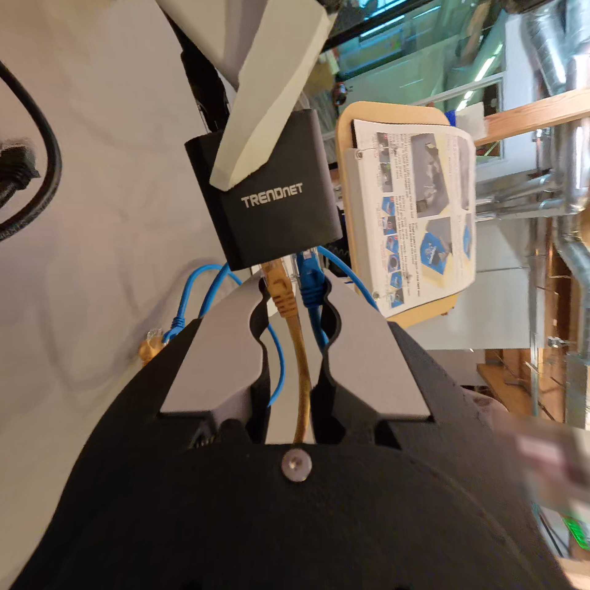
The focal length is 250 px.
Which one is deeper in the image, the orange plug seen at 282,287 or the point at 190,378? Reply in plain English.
It would be the orange plug seen at 282,287.
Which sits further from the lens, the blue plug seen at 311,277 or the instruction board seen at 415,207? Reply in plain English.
It's the instruction board.
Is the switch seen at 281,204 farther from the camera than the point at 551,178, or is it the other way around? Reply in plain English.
My answer is the point at 551,178.
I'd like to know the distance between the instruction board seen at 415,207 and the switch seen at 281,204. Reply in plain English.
I'd say 37.4 centimetres.
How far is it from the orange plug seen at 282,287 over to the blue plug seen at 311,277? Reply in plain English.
Close to 1.5 centimetres.
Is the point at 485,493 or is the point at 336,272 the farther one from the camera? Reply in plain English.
The point at 336,272 is further away.
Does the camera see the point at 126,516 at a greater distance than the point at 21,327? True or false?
false
